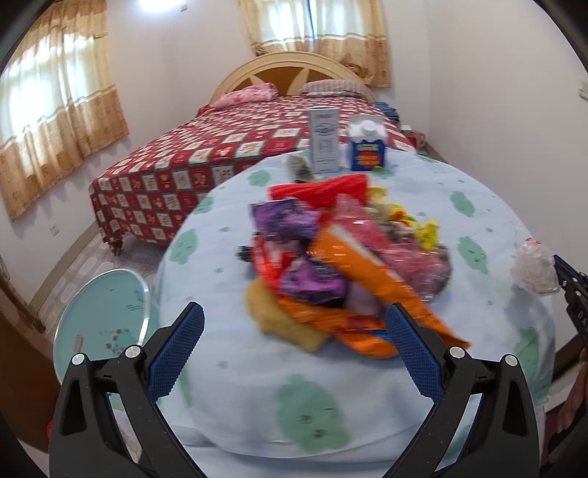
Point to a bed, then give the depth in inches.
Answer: <228, 147>, 27 inches
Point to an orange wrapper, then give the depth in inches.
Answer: <368, 279>, 5 inches
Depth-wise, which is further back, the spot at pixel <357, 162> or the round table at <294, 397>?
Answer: The spot at pixel <357, 162>
